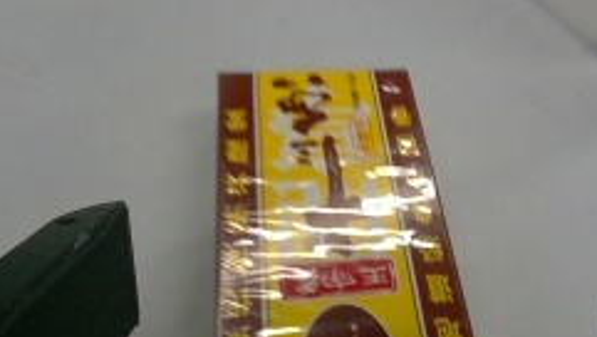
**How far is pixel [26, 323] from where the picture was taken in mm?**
Pixel [26, 323] sits about 65 mm away.

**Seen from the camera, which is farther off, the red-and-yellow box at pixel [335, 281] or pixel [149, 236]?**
Pixel [149, 236] sits farther back.

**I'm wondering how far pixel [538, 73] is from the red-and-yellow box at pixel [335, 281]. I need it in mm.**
Close to 135 mm.

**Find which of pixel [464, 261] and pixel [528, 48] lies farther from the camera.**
Pixel [528, 48] is deeper.

